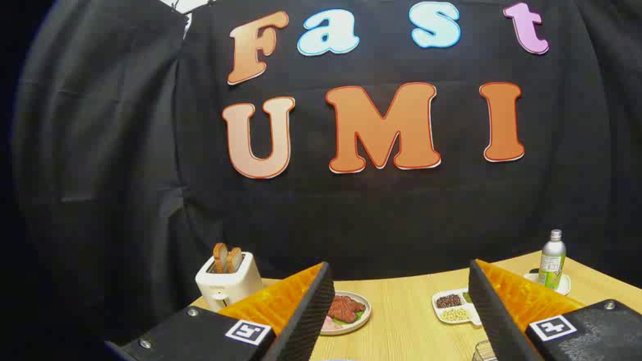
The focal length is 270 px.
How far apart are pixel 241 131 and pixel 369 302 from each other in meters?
0.749

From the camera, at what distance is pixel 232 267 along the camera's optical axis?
0.584 meters

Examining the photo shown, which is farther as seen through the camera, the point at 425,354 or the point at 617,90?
the point at 617,90

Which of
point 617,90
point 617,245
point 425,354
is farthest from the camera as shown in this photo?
point 617,245

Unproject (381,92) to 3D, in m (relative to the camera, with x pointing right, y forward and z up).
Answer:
(0.184, 0.801, 0.322)

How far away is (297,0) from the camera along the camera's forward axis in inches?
33.51

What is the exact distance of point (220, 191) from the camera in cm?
98.5

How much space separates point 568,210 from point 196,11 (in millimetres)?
1932

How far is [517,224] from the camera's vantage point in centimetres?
73.3

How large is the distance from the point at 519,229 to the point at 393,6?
3.420ft

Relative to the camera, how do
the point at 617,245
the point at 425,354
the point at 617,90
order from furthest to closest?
the point at 617,245
the point at 617,90
the point at 425,354

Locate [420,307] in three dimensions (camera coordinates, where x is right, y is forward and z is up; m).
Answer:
(0.220, 0.574, -0.372)

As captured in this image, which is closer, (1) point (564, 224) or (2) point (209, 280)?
(2) point (209, 280)

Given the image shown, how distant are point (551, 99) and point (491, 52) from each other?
30.6 centimetres

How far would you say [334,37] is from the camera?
82.2 cm

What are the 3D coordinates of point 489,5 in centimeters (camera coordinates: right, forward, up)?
(59.3, 67.0, 78.2)

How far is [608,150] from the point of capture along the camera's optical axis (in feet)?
1.923

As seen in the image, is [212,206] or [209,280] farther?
[212,206]

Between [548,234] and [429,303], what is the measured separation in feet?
1.912

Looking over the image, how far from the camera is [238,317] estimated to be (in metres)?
0.094

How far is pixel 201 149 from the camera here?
991mm

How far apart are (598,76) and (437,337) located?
4.005 ft

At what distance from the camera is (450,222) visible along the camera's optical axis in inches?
31.03
